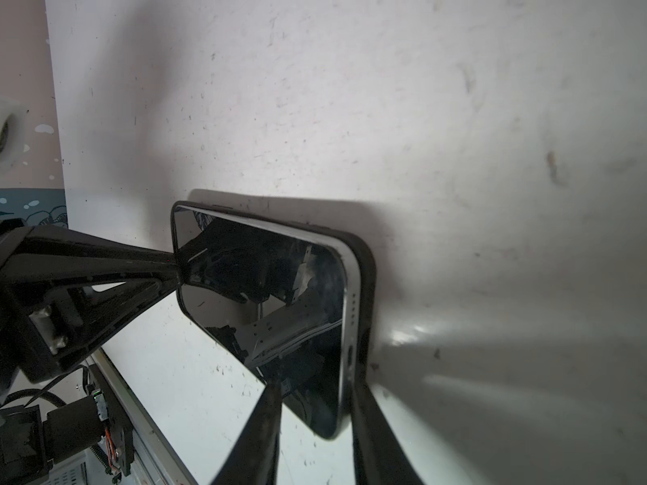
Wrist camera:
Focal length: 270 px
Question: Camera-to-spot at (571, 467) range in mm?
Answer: 71 millimeters

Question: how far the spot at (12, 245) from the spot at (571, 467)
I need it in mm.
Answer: 244 millimeters

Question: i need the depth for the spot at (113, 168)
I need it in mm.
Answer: 290 millimeters

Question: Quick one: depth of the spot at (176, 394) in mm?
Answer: 235 millimeters

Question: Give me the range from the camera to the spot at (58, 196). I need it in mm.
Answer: 563 millimeters

